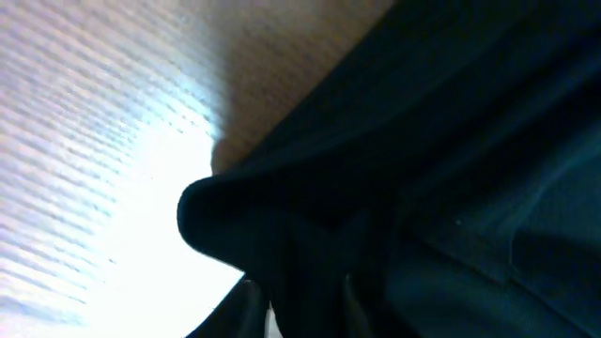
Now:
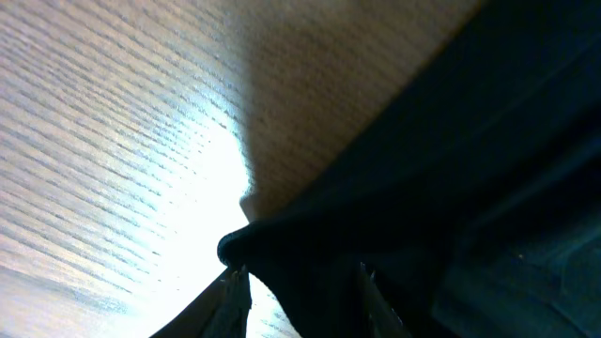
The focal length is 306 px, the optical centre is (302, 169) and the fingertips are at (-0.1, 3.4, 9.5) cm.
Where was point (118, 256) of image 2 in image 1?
[71, 266]
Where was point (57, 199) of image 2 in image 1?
[1, 208]
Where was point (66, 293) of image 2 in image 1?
[14, 308]
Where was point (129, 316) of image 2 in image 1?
[84, 328]
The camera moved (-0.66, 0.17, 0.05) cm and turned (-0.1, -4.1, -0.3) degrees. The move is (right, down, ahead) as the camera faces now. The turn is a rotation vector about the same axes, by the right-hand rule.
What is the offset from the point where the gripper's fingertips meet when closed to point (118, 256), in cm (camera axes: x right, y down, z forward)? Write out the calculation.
Same point in image 1: (71, 266)
Lens distortion: small, but the point shifts too little to triangulate reliably
Depth by eye ≈ 12.6 cm
Right of the camera = (x − centre x) × depth / focal length = (118 − 302) × 12.6 / 306 = -7.6 cm
Down from the camera = (y − centre y) × depth / focal length = (256 − 169) × 12.6 / 306 = 3.6 cm
From the fingertips = (right, down, depth) − fingertips = (-7.6, 3.6, 12.6) − (-0.1, 3.4, 9.5) = (-7.5, 0.2, 3.1) cm
Between the fingers? no
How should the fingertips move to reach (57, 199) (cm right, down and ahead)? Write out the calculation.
Same point in image 1: (1, 208)
Lens distortion: small
Corrected for the turn = (1, 208) rotated by (0.1, 4.1, 0.3) degrees = (41, 204)
Parallax in x = 41 − 57 = -16 px
Pixels from centre = 41 − 302 = -261 px
Depth = (focal length × move right − pixels from centre × move ahead) / parallax = (306 × (-0.66) − (-261) × 0.05) / (-16) = (-201.96 − (-13.05)) / (-16) = -188.91 / (-16) = 11.8 cm
Right of the camera ≈ -9.6 cm
Down from the camera ≈ 1.2 cm
From the fingertips = (right, down, depth) − fingertips = (-9.6, 1.2, 11.8) − (-0.1, 3.4, 9.5) = (-9.5, -2.2, 2.3) cm
Between the fingers? no
